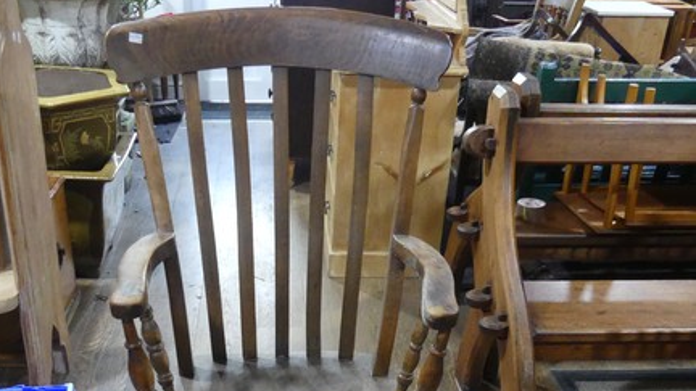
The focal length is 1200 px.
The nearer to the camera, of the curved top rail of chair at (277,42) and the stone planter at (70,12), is the curved top rail of chair.
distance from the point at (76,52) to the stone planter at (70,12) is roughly 0.13 metres
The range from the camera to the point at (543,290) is 2.87 metres.
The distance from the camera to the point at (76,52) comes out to 3.96 metres.
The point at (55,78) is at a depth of 3.59 metres.
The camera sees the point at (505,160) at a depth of 2.70 metres.
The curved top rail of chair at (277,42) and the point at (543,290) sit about 1.02 metres from each other.
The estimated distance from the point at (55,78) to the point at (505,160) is 1.53 metres.
